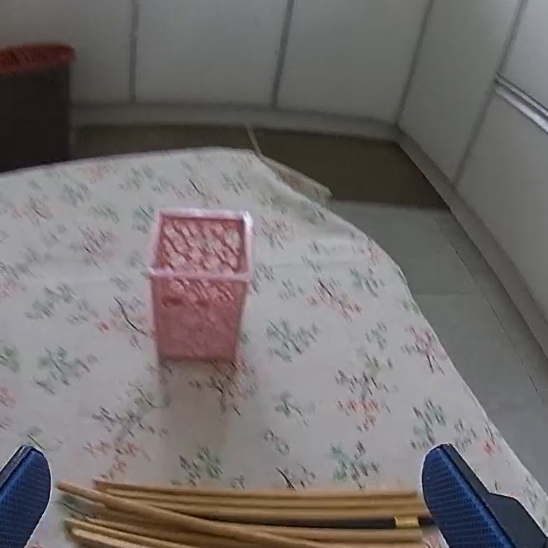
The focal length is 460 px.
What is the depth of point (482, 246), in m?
1.00
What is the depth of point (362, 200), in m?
1.10
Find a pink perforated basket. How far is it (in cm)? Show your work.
Location: (194, 312)
Edges: (198, 358), (201, 210)
Apparent size = sqrt((201 - 198)**2 + (358 - 210)**2) = 148 px
Real size ~ 12.1 cm
Distance = focal length * real size / apparent size = 460 * 12.1 / 148 = 37.6 cm
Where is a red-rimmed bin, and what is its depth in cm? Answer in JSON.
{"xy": [21, 104], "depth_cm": 83.8}
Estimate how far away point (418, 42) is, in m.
1.08
